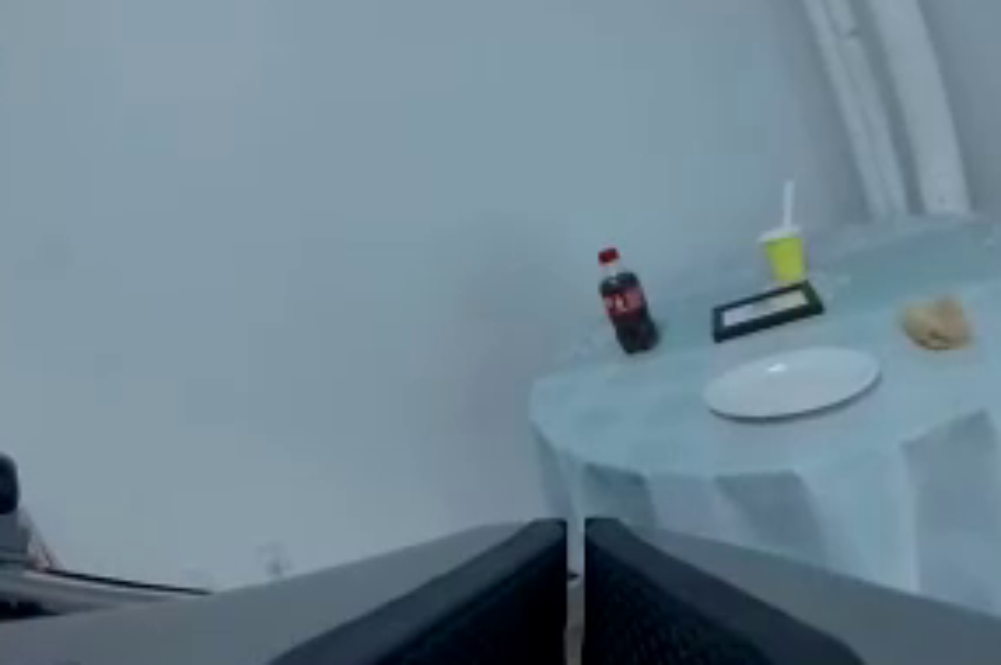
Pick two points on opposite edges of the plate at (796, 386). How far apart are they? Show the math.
Actual size ≈ 17.9 cm
Edge pixels: (705, 399), (881, 369)
Size in pixels = √((881 - 705)² + (399 - 369)²) = 179 px
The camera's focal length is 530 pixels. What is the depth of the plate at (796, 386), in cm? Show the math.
Distance = focal length × actual size / size in pixels = 530 × 17.9 / 179 = 53.0 cm
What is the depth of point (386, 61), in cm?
113.1
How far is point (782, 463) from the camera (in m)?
0.404
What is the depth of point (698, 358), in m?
0.682
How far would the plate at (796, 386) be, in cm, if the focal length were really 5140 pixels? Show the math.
Distance = focal length × actual size / size in pixels = 5140 × 17.9 / 179 = 514.0 cm
